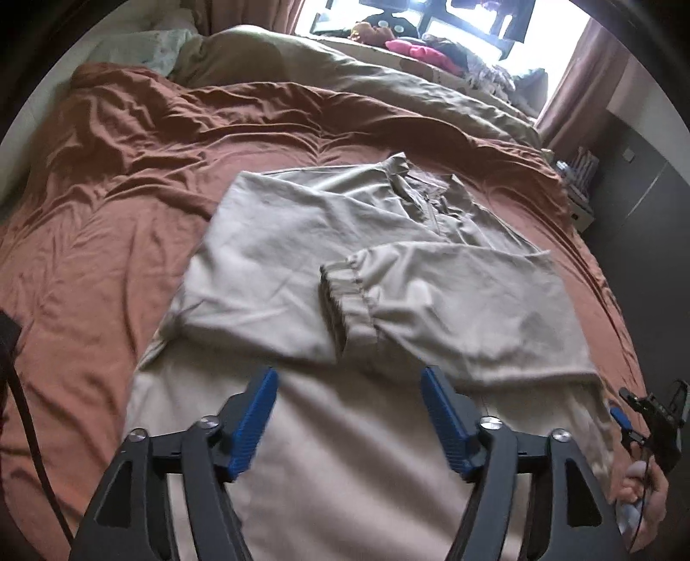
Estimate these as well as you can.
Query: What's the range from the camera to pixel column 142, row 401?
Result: 6.4in
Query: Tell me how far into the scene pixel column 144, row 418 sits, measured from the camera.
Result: 6.2in
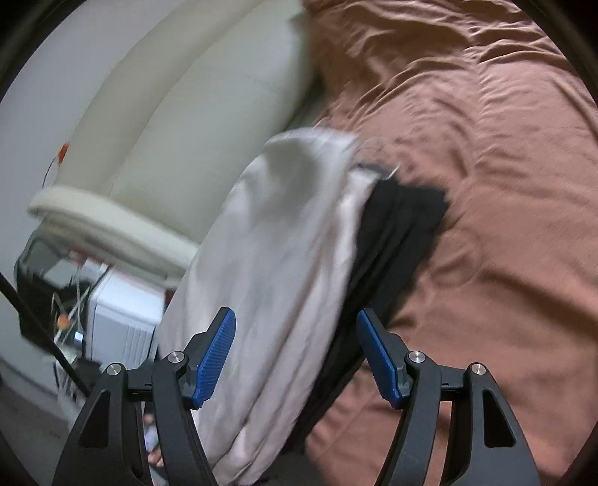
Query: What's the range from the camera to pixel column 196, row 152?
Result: 21.4in
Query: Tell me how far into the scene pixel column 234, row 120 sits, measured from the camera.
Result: 21.8in
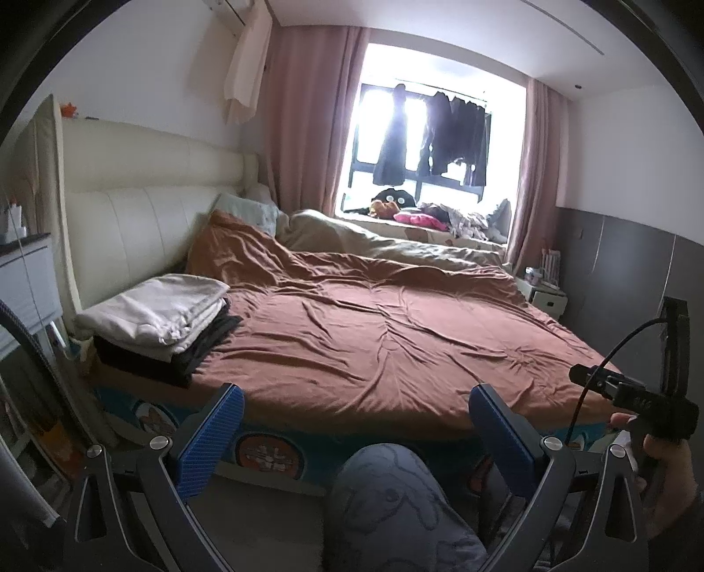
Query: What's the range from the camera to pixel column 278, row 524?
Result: 21.4in
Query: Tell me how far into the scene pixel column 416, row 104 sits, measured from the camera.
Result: 79.9in
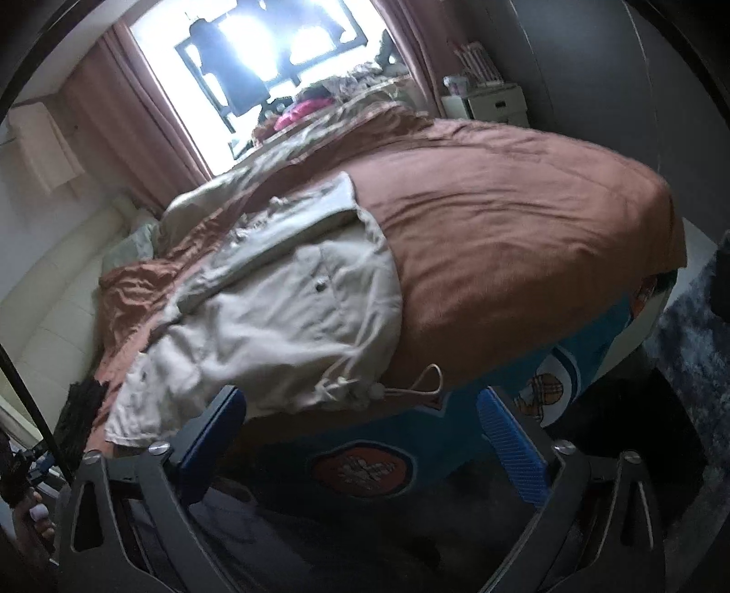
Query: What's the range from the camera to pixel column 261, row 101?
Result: 67.9in
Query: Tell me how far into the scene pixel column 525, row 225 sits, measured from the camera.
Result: 11.0in
